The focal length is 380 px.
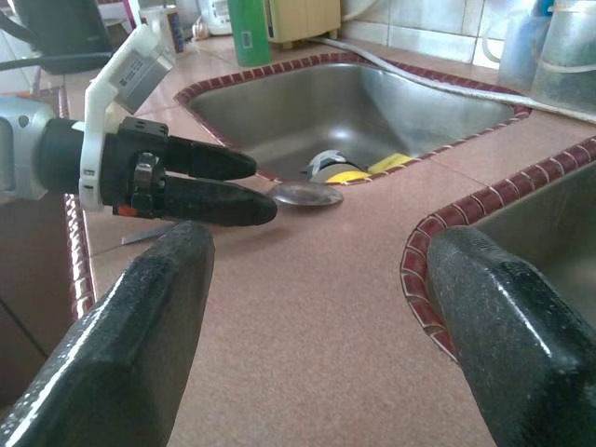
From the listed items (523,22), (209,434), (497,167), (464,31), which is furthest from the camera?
(464,31)

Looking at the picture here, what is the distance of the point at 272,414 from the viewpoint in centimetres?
15.7

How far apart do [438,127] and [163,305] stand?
549 millimetres

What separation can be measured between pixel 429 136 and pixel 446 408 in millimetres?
479

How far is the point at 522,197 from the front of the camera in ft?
0.940

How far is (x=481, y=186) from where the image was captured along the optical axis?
0.285 metres

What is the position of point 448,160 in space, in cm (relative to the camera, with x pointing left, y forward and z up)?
(-13.1, 32.3, 5.0)

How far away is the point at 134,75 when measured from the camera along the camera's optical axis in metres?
0.203

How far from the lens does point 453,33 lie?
0.567 m

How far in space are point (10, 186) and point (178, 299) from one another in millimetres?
212

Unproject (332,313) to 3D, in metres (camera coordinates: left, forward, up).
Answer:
(-0.019, 0.198, -0.051)

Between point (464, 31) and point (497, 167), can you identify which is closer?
point (497, 167)

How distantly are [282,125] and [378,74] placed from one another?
0.190 meters

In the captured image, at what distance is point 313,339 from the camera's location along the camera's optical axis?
18.6 cm

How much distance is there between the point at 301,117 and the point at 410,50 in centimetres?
22.3

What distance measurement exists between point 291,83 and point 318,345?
0.573 meters

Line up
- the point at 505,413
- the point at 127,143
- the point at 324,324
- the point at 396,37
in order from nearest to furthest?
1. the point at 505,413
2. the point at 324,324
3. the point at 127,143
4. the point at 396,37

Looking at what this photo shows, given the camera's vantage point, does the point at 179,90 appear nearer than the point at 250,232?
No

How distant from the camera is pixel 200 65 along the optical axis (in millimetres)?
707

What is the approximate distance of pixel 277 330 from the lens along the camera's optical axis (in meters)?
0.193

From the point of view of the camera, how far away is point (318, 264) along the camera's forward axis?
0.231 m

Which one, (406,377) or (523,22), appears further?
(523,22)

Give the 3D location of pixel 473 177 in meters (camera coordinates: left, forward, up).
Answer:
(-0.141, 0.297, 0.032)
